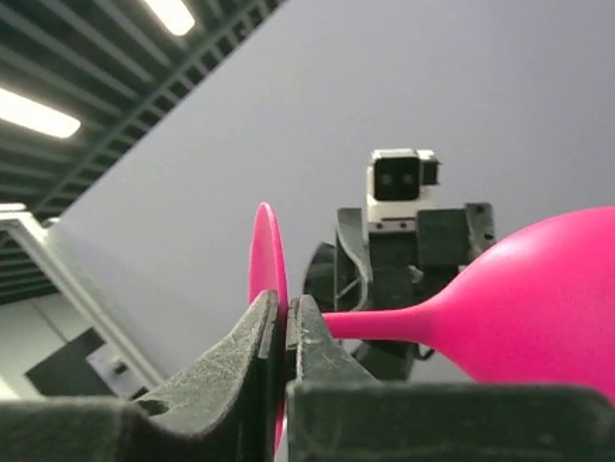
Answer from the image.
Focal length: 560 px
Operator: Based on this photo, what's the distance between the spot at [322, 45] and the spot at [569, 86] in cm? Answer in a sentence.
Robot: The vector from the spot at [322, 45] to the spot at [569, 86] has a length of 38.0 cm.
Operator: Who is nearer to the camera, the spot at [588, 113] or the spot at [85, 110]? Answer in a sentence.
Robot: Of the spot at [588, 113] and the spot at [85, 110], the camera is closer to the spot at [588, 113].
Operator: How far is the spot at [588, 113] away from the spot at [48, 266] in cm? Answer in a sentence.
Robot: Going straight from the spot at [588, 113] to the spot at [48, 266] covers 88.6 cm.
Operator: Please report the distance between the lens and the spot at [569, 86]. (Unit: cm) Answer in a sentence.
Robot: The spot at [569, 86] lies at roughly 82.6 cm from the camera.
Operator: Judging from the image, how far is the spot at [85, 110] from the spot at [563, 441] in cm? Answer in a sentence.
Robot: Between the spot at [85, 110] and the spot at [563, 441], the distance is 376.5 cm.
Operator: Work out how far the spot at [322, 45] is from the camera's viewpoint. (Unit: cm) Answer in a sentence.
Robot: Looking through the camera, the spot at [322, 45] is about 87.4 cm away.
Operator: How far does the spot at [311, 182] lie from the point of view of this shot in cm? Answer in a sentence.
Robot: The photo places the spot at [311, 182] at a depth of 88.6 cm.
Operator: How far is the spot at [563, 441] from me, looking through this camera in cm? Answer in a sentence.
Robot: The spot at [563, 441] is at a depth of 3.9 cm.
